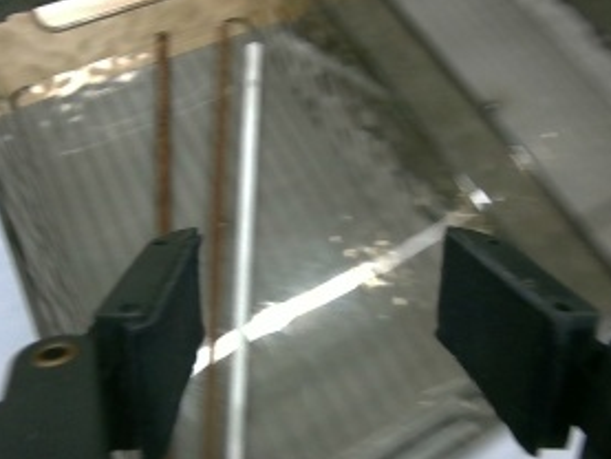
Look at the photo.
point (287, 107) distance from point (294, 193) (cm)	6
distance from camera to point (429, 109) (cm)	22
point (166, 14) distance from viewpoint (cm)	27
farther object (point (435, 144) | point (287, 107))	point (287, 107)
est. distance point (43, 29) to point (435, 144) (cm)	21
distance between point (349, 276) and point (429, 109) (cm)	9
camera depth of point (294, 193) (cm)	25
